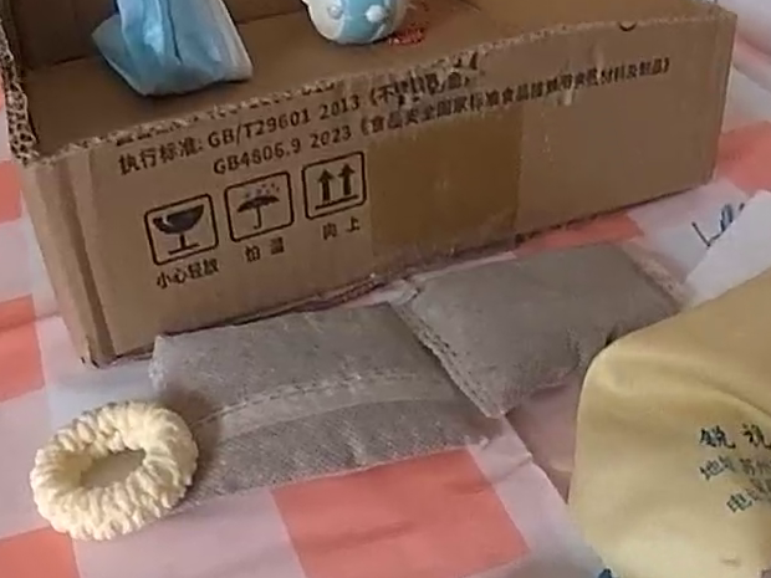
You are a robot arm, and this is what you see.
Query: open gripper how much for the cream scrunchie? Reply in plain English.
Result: The span of the cream scrunchie from edge to edge is 4.5 centimetres.
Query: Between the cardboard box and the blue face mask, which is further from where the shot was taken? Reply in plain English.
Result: Of the blue face mask and the cardboard box, the one with the larger depth is the blue face mask.
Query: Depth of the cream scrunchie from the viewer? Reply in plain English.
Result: The distance between the camera and the cream scrunchie comes out to 23.1 centimetres.
